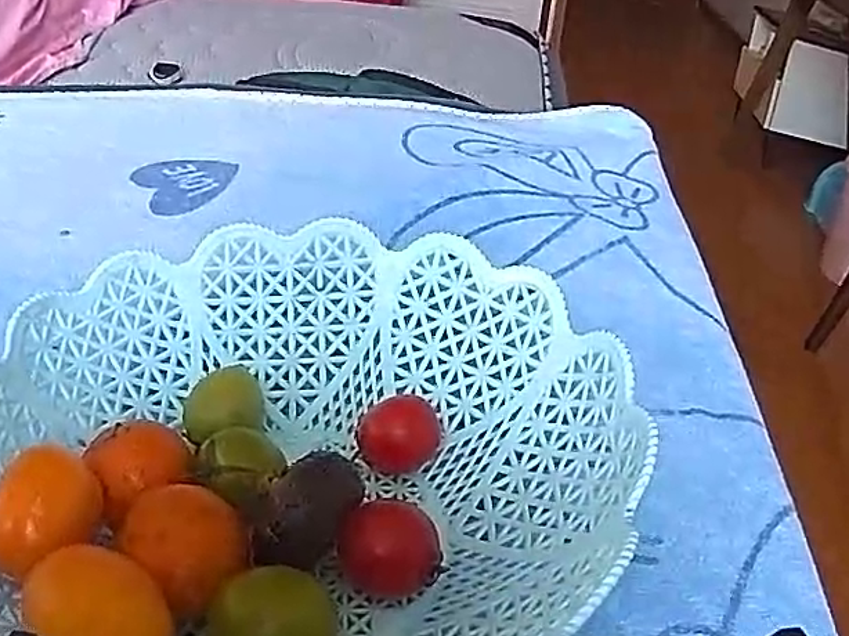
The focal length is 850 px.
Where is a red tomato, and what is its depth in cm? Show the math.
Pixel: (389, 542)
Endpoints: (336, 549), (440, 549)
Span in pixels = 440 - 336 = 104 px
Actual span ≈ 2.9 cm
Depth = focal length * actual span / span in pixels = 850 * 2.9 / 104 = 23.7 cm
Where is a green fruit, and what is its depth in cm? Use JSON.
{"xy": [273, 622], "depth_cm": 20.9}
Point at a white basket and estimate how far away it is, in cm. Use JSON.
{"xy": [534, 485], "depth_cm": 26.0}
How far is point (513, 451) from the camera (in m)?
0.27
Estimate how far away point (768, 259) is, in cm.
208.5
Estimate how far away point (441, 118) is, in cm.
57.5
